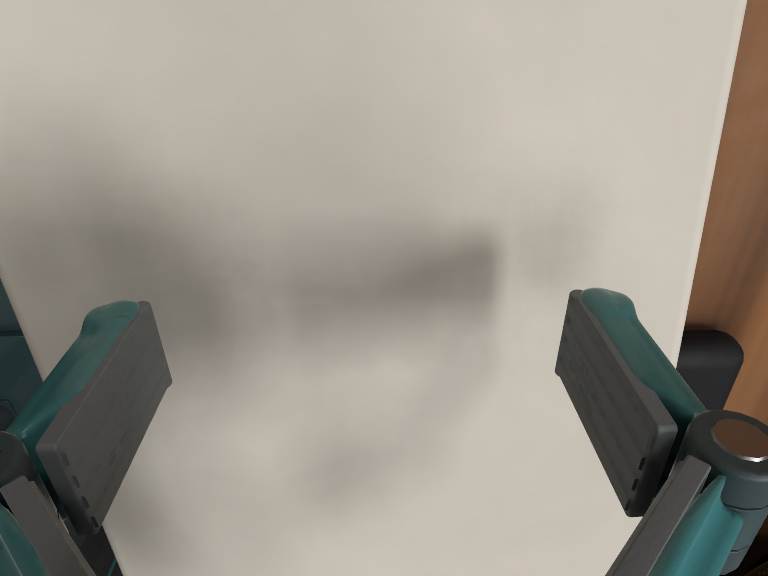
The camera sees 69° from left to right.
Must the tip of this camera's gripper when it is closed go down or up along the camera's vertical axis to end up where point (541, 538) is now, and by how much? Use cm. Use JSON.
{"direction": "down", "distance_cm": 8.6}

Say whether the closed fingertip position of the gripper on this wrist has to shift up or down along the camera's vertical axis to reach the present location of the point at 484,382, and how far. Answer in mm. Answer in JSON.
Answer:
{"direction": "down", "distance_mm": 20}

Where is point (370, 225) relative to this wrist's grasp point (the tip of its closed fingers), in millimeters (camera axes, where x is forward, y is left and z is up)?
(23, -1, 29)

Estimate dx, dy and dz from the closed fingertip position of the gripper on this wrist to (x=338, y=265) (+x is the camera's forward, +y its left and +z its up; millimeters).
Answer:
(28, 8, 18)

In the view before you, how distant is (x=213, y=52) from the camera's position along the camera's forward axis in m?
0.138

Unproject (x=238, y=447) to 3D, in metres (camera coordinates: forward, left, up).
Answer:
(0.194, 0.050, -0.055)

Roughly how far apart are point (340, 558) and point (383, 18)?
7.56 inches

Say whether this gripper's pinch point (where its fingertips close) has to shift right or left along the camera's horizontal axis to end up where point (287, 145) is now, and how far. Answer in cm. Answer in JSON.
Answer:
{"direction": "left", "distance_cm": 2.1}

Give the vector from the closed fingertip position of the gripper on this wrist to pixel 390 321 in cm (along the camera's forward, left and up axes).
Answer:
(3.7, -0.7, 0.1)

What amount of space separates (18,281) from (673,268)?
0.194 metres

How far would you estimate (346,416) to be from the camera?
0.189 meters

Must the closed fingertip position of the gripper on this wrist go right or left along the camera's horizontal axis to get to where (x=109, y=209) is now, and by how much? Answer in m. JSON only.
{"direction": "left", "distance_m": 0.071}

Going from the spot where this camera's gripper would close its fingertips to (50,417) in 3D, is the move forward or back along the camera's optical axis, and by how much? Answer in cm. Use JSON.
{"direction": "back", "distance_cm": 3.8}

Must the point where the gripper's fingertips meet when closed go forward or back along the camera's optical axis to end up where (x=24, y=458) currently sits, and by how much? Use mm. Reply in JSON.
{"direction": "back", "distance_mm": 46}

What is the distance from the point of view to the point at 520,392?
0.186 metres

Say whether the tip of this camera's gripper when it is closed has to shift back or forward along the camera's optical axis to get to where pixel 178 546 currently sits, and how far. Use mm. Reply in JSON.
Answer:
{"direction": "forward", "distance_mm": 79}

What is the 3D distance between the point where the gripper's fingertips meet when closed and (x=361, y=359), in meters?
0.044

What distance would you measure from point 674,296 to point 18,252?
0.195m

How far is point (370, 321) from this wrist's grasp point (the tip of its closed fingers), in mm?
37

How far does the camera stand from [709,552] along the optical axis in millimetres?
81
